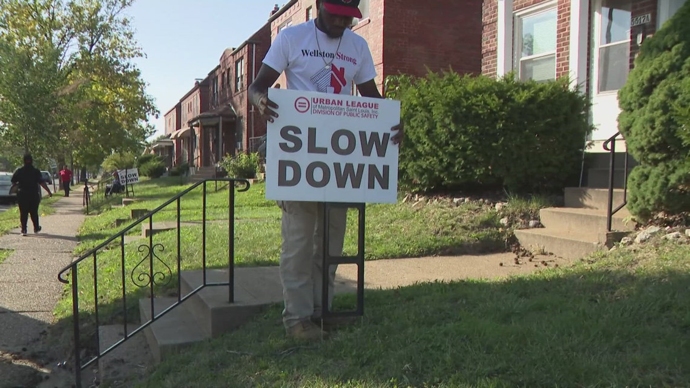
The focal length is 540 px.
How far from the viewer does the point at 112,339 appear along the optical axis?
438 cm

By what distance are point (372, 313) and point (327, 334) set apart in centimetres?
42

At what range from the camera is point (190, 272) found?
16.7 feet

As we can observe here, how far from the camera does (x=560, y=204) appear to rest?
279 inches

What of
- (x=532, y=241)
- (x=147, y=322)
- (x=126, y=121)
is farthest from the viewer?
(x=126, y=121)

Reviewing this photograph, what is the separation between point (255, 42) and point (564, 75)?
69.1 feet

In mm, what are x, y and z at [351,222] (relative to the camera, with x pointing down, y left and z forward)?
(406, -99, 7695)

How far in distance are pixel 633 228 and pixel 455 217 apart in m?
2.18

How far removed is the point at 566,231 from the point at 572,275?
218 centimetres

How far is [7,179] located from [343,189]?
26.3 m

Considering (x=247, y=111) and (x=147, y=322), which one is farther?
(x=247, y=111)

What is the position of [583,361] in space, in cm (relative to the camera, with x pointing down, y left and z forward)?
(79, -112, 255)

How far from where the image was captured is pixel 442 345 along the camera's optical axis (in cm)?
289

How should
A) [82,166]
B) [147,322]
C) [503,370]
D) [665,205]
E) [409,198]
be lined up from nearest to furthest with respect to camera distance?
1. [503,370]
2. [147,322]
3. [665,205]
4. [409,198]
5. [82,166]

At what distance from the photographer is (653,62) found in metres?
5.14

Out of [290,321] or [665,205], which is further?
[665,205]

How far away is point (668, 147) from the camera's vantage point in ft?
16.5

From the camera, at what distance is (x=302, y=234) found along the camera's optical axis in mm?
3184

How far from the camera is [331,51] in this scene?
3201mm

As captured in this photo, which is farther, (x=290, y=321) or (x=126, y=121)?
(x=126, y=121)

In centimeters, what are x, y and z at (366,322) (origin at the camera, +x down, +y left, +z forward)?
(82, -14, 343)

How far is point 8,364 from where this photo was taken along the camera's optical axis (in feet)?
14.4

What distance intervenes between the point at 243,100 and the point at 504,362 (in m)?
26.2
